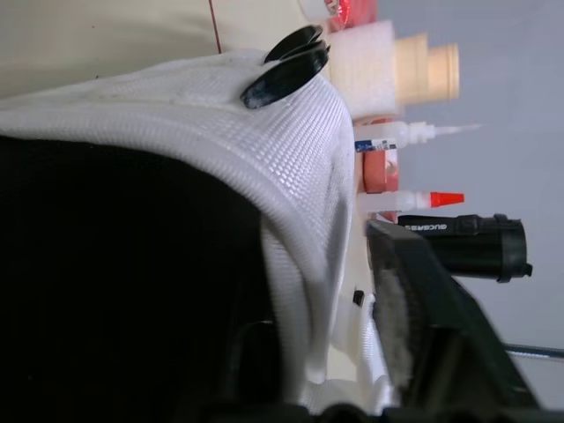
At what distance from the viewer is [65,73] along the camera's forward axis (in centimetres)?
10.0

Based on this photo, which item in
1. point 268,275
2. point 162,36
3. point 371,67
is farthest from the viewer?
point 371,67

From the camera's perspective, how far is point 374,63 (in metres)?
0.277

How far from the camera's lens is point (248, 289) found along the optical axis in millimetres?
62

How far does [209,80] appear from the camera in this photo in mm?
76

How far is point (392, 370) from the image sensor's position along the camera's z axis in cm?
6.8

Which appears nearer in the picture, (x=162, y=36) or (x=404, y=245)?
(x=404, y=245)

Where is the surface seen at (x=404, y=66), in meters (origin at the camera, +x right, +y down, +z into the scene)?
(0.102, -0.123, 0.278)

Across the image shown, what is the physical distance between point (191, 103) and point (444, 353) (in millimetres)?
69

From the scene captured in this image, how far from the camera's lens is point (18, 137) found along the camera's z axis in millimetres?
66

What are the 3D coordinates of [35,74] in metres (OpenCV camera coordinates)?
(-0.066, -0.038, 0.091)

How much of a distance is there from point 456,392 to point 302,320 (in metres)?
0.031

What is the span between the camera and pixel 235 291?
61mm

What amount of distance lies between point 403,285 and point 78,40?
0.116 metres

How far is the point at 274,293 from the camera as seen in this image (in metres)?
0.065

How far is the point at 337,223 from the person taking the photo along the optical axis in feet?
0.304

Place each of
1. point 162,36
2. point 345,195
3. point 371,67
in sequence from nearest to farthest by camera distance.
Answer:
point 345,195 < point 162,36 < point 371,67

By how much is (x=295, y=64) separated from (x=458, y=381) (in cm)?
7.2

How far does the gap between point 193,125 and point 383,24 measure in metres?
0.273

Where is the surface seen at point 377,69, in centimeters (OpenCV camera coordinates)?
(8.0, -12.1, 27.9)

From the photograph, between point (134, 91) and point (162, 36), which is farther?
point (162, 36)

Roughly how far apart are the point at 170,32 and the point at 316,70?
10.0cm

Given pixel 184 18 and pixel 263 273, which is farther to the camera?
pixel 184 18
